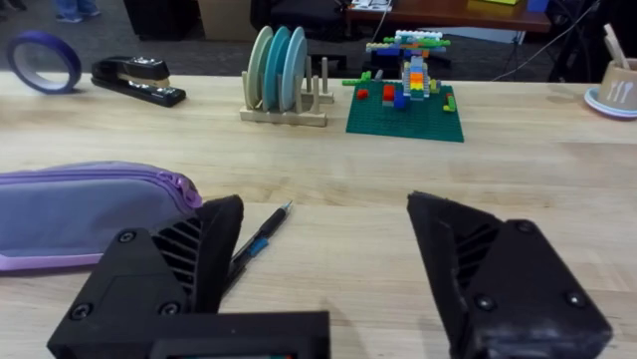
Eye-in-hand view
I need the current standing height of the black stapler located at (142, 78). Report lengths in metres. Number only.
0.060

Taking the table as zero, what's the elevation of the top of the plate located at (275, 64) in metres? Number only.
0.117

